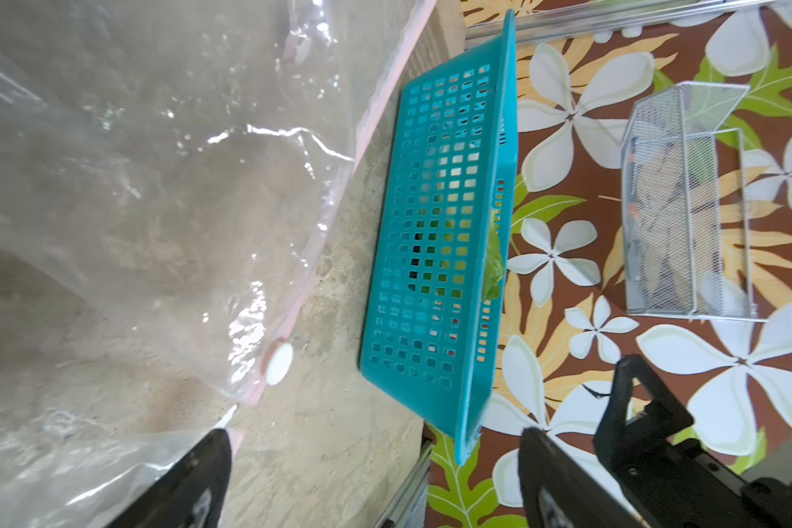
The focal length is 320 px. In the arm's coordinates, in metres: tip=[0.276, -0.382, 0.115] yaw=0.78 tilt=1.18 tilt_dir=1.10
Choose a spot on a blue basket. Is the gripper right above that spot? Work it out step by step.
Blue basket: pixel (428, 355)
Going straight down, the gripper lands at: (159, 374)
Offset right in the picture ≈ 0.154 m
Offset up in the picture ≈ -0.045 m (measured in the arm's xy plane; from this camera angle, the point appears above the landing spot)
Picture right, in the arm's axes = (cos(yaw), sin(yaw)) = (cos(0.78), sin(0.78)) = (0.711, 0.703)
Picture up, in the arm's axes = (-sin(yaw), cos(yaw)) = (-0.703, 0.711)
Move = offset right · picture right + offset up · picture up = 0.154 · (0.711, 0.703) + (-0.045) · (-0.703, 0.711) = (0.141, 0.076) m
Target = tip + move = (0.276, -0.382) + (0.141, 0.076) = (0.417, -0.306) m
Length of the move = √(0.141² + 0.076²) = 0.160 m
Lined up (within 0.02 m)? 0.160 ≥ 0.02, so no
